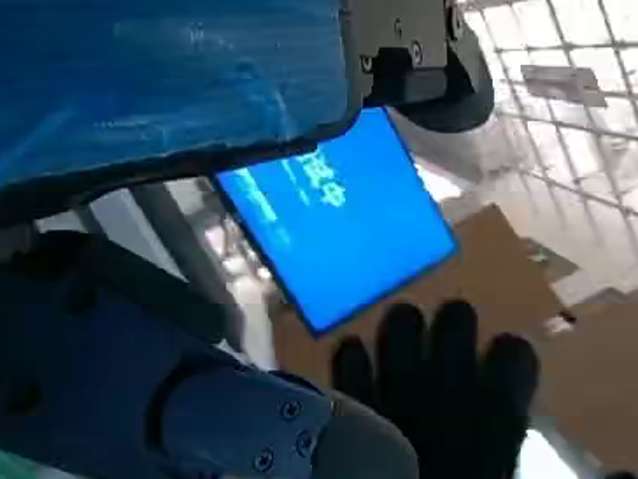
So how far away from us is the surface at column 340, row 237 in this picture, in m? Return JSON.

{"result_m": 1.29}

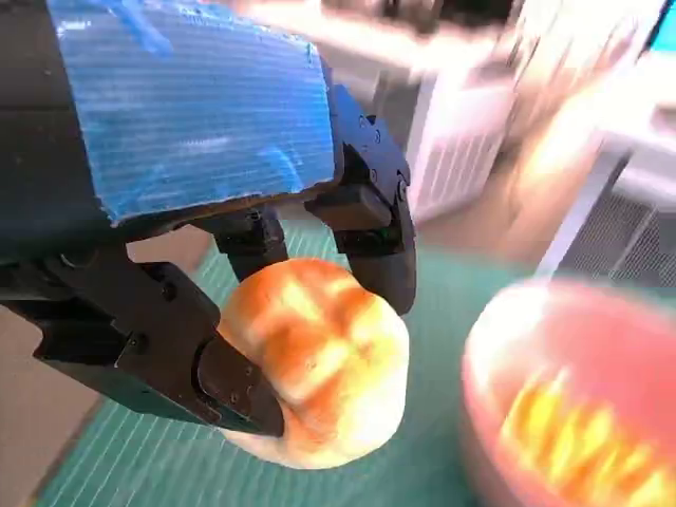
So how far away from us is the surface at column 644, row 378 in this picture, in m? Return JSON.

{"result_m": 0.29}

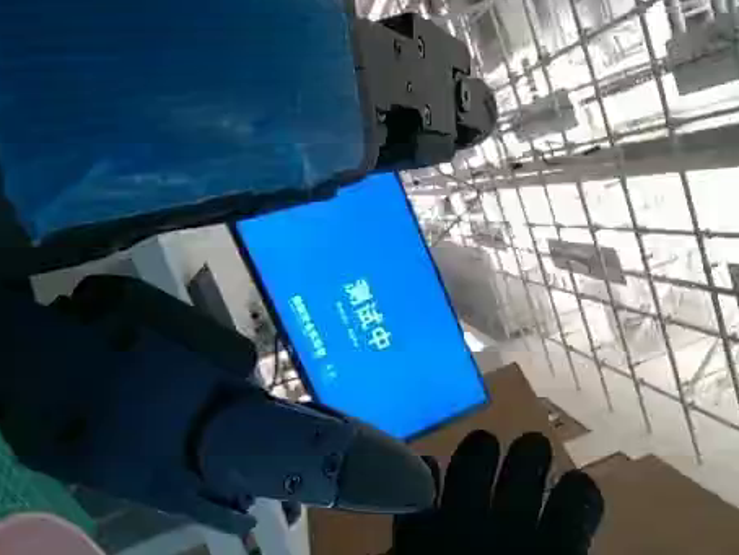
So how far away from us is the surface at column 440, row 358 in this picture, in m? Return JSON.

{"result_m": 1.31}

